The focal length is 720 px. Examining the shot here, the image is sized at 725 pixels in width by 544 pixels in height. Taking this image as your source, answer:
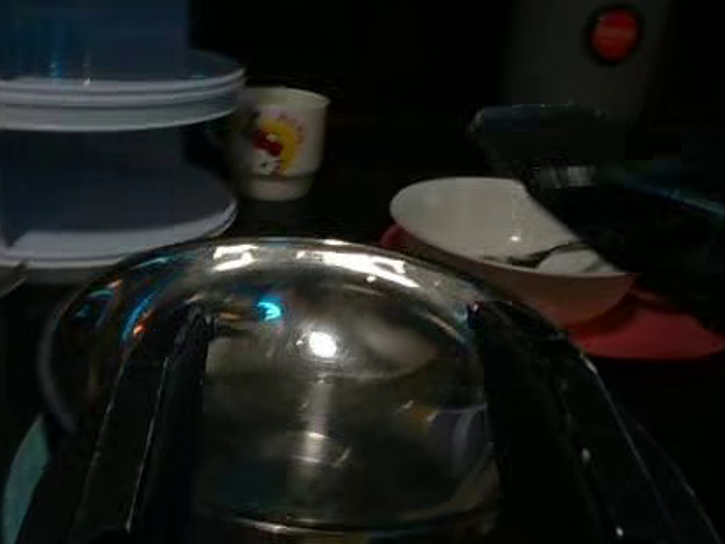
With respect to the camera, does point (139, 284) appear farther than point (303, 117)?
No

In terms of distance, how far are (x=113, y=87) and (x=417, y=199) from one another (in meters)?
0.20

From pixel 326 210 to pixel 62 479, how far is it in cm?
50.2

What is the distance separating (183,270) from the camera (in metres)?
0.24

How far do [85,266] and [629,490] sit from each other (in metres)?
0.38

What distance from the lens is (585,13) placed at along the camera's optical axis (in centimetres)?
54.6

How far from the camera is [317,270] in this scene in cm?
26.3

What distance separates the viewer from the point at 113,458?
0.07 meters

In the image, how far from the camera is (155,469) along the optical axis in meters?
0.07

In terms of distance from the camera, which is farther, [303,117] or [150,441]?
[303,117]

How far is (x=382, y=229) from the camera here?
542mm

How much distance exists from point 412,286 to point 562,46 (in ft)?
1.25

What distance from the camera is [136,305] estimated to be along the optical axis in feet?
0.75

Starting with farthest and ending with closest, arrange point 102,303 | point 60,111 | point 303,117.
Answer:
point 303,117
point 60,111
point 102,303

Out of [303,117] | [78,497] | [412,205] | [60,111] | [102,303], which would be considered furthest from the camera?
[303,117]

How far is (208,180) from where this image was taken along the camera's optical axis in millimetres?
538

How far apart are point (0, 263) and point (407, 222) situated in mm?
237

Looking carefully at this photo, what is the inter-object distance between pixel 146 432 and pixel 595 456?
0.04m

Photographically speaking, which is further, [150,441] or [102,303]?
[102,303]

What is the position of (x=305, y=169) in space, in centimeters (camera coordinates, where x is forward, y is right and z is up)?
(56.4, -4.6, 8.1)

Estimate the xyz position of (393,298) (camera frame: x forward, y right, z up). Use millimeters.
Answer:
(250, 10, -9)

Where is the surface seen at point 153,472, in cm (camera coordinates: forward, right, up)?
(7.1, -2.1, -2.0)

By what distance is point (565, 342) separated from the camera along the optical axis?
0.304 feet
